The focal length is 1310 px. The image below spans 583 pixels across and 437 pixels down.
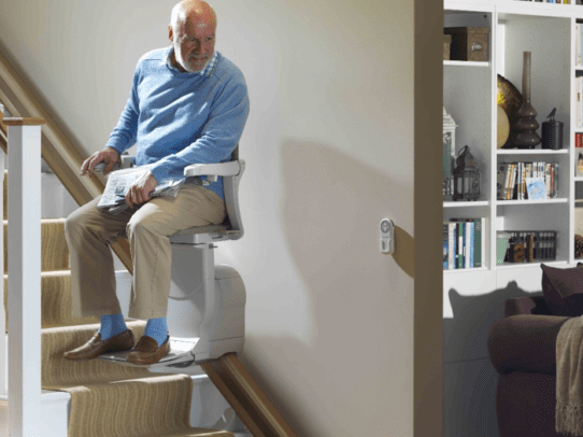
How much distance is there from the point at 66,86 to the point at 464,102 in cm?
185

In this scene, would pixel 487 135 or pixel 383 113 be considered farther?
pixel 487 135

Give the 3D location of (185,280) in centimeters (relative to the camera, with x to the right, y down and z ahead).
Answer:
(-40, 23, 497)

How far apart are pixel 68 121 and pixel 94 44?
386 millimetres

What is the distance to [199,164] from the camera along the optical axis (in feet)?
15.8

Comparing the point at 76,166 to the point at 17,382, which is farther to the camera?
the point at 76,166

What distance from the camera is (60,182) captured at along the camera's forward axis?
593 centimetres

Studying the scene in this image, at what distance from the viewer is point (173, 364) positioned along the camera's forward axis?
4.90m

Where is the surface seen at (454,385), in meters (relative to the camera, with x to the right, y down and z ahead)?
(0.74, 0.76, 5.97)

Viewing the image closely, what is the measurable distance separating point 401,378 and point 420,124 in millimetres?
949

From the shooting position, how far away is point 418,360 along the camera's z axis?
4.91 meters

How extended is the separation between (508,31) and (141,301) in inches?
114

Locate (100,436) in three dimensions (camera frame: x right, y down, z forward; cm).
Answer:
(-72, 82, 491)

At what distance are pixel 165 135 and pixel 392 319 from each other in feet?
3.60

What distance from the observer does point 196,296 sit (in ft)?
16.3

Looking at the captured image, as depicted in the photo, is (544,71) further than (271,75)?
Yes

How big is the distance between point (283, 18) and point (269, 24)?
2.9 inches

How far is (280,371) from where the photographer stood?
527 cm

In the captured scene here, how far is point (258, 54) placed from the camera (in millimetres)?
5260

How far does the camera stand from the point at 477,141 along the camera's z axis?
620 cm

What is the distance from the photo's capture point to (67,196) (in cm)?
592
